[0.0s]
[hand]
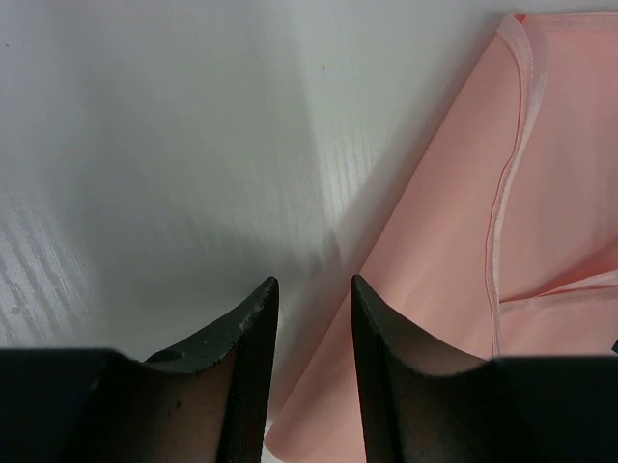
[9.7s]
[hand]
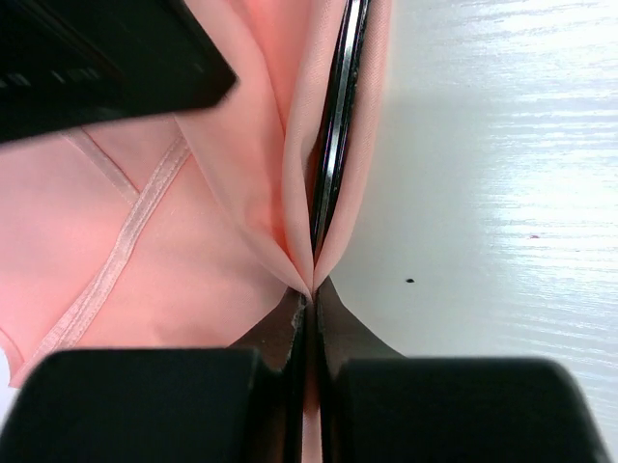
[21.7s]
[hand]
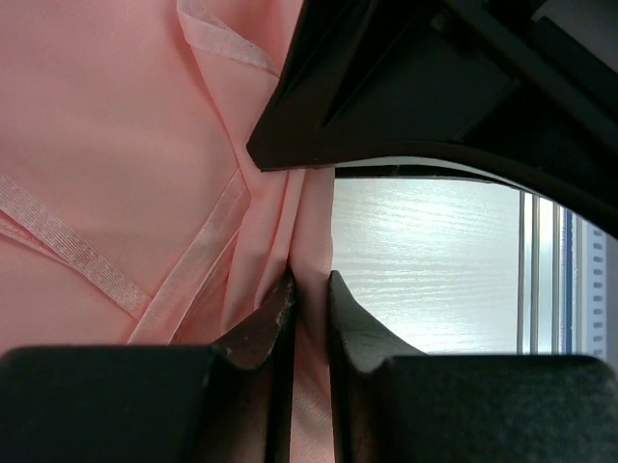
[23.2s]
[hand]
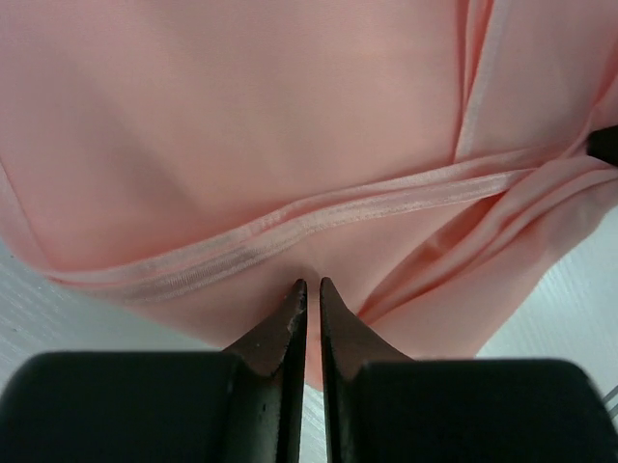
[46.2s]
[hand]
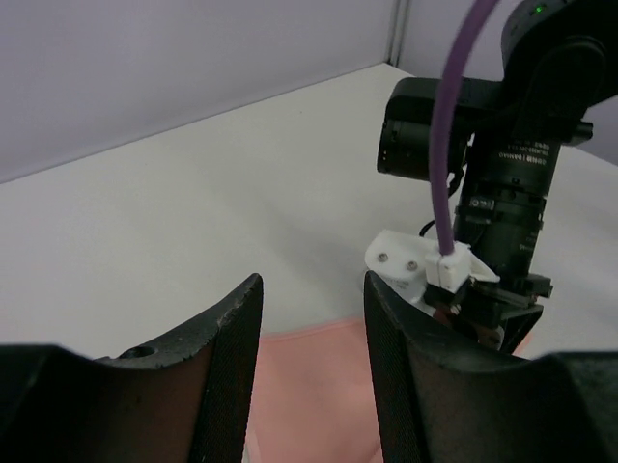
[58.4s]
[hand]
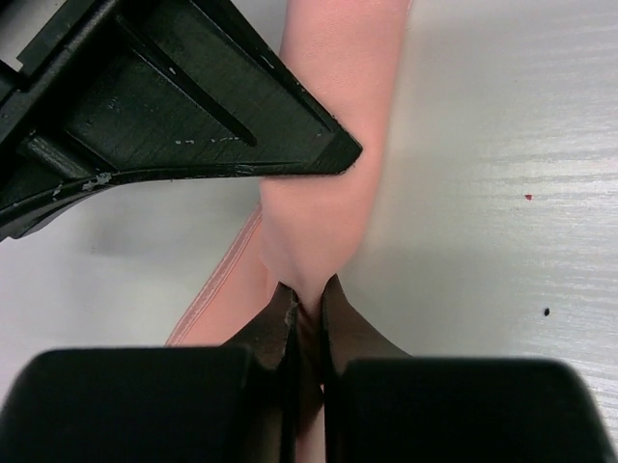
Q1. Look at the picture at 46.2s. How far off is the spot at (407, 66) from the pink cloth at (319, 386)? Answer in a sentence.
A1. The segment joining the pink cloth at (319, 386) and the spot at (407, 66) has a length of 77.7 cm.

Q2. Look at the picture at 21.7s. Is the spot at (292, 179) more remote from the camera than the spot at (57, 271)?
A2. Yes

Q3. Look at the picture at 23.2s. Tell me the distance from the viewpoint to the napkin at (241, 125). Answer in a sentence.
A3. The distance from the camera to the napkin at (241, 125) is 12.7 cm.

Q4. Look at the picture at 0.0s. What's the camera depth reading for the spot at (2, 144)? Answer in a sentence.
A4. Along the camera's viewing axis, the spot at (2, 144) is 10.0 cm out.

